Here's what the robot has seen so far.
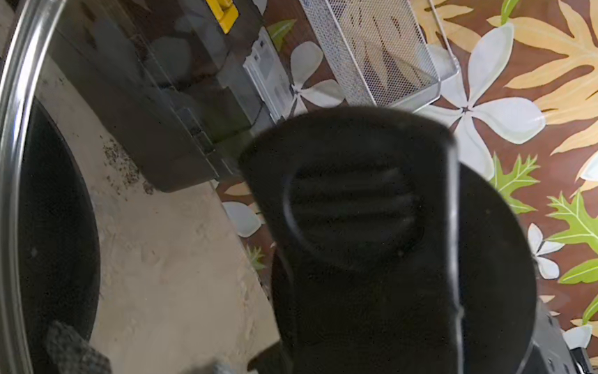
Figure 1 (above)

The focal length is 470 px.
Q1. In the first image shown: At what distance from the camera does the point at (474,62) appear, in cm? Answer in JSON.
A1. {"estimate_cm": 66.3}

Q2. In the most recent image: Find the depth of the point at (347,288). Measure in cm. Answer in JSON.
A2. {"estimate_cm": 8.2}

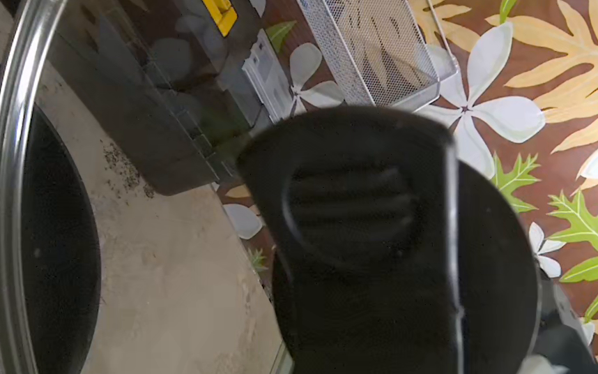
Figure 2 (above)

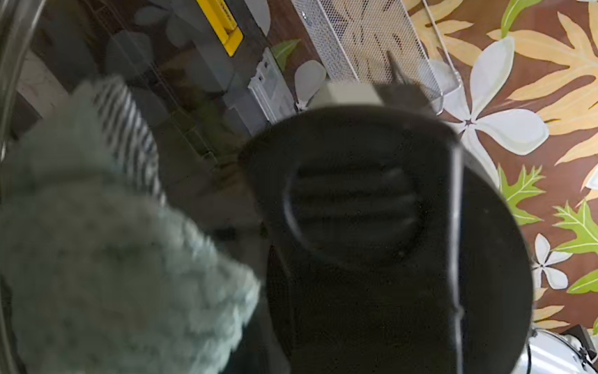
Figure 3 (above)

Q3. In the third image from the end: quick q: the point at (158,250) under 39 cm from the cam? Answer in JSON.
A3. {"estimate": false}

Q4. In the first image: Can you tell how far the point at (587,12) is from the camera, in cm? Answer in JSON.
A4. {"estimate_cm": 60.5}

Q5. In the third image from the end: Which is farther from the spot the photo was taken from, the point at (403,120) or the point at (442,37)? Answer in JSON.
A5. {"estimate": "point at (442,37)"}

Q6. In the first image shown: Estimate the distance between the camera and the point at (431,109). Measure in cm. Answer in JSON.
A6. {"estimate_cm": 70.0}

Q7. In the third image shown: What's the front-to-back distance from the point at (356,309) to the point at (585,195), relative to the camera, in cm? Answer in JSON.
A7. {"estimate_cm": 58.9}

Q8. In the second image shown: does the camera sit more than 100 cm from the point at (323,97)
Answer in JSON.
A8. {"estimate": false}

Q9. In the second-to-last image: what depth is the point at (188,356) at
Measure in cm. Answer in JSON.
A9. {"estimate_cm": 60.5}

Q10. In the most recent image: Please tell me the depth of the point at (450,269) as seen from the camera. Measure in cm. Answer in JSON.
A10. {"estimate_cm": 8.1}

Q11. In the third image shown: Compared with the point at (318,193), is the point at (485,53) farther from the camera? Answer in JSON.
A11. {"estimate": true}

